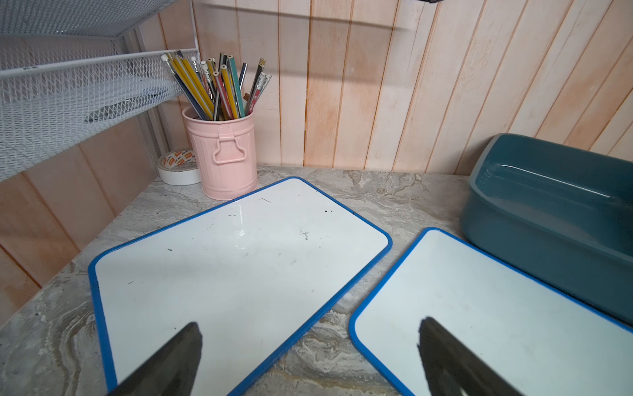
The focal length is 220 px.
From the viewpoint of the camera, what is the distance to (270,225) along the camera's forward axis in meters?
0.302

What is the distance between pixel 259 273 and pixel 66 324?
167 mm

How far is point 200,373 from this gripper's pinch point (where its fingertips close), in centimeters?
13.4

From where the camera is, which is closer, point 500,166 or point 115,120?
point 115,120

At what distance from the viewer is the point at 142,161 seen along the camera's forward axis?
37.7cm

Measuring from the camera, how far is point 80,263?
24.2 cm

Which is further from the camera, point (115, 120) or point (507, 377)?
point (115, 120)

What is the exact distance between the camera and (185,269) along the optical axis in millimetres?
241

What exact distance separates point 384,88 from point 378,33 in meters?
0.080

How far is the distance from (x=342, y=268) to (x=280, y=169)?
0.795ft

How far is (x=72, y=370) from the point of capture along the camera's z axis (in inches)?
6.59

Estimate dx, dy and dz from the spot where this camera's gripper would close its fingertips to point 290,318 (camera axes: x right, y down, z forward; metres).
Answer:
(-0.019, 0.050, 0.111)

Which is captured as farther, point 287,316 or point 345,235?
point 345,235

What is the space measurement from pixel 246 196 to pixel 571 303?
41.3 cm

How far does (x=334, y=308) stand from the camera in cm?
21.9

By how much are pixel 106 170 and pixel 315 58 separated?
14.10 inches

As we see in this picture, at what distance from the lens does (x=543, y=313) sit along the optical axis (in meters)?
0.227

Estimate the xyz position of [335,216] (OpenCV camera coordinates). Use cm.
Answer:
(3.7, 1.9, 32.6)

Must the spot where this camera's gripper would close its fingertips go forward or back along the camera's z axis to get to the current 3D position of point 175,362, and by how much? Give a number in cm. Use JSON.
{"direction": "back", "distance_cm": 2.0}

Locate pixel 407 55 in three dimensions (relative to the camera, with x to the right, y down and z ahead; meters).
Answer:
(0.166, -0.234, 0.377)

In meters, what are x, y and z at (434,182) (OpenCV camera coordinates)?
(0.238, -0.035, 0.427)

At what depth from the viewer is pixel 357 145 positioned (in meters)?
0.453

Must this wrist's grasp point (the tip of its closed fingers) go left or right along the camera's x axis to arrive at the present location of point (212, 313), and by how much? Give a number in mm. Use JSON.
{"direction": "left", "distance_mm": 92}

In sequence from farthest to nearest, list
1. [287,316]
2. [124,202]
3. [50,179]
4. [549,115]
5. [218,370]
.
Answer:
[549,115], [124,202], [50,179], [287,316], [218,370]

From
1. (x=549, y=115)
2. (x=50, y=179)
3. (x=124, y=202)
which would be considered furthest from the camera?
(x=549, y=115)

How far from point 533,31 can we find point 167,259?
0.641m

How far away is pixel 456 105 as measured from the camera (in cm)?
42.8
